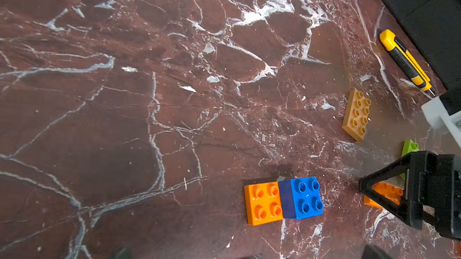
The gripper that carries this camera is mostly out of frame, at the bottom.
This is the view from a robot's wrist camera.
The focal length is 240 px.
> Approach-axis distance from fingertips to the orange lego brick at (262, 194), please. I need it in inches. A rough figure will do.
4 inches forward.
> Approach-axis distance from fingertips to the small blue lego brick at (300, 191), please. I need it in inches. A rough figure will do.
4 inches forward.
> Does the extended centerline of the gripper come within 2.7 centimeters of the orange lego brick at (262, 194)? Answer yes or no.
no
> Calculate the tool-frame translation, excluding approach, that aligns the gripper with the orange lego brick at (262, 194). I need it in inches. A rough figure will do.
The gripper should go 1 inch right and 2 inches down.
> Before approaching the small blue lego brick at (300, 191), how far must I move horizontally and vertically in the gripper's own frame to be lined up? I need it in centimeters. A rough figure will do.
Move 5 centimeters right and 5 centimeters down.
